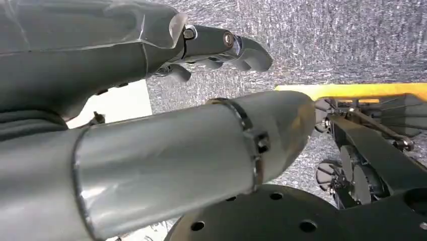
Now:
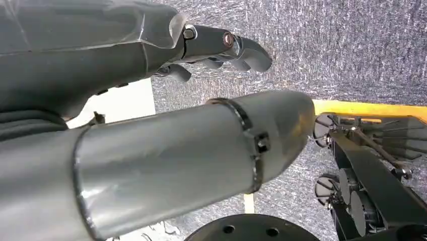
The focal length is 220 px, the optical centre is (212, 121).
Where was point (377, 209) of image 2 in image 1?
[381, 179]
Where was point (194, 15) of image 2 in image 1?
[185, 9]
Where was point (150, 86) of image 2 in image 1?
[145, 84]
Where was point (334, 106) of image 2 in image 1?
[331, 90]
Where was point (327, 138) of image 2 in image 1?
[325, 122]
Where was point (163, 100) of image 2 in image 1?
[159, 98]
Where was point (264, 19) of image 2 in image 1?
[255, 7]
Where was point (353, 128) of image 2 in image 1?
[351, 110]
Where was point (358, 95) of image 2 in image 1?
[354, 76]
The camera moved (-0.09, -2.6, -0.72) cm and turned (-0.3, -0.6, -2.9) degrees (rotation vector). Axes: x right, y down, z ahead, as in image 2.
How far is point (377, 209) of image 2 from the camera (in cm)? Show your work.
Same point in image 1: (381, 179)
Lens distortion: small
Corrected for the turn = (381, 179) rotated by (0.3, 0.6, 2.9) degrees = (381, 187)
Disparity in y = 187 − 209 = -22 px
Pixels from centre = 187 − 121 = 66 px
Depth = (focal length × move down − pixels from centre × move ahead) ÷ disparity = (220 × (-2.6) − 66 × (-0.72)) ÷ (-22) = (-572 − (-47.52)) ÷ (-22) = -524.48 ÷ (-22) = 23.8 cm
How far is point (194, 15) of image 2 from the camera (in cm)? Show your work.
Same point in image 1: (185, 9)
Lens distortion: small
Corrected for the turn = (185, 9) rotated by (0.3, 0.6, 2.9) degrees = (193, 7)
Disparity in y = 7 − 15 = -8 px, too small to triangulate
Estimated depth ≈ 72.7 cm
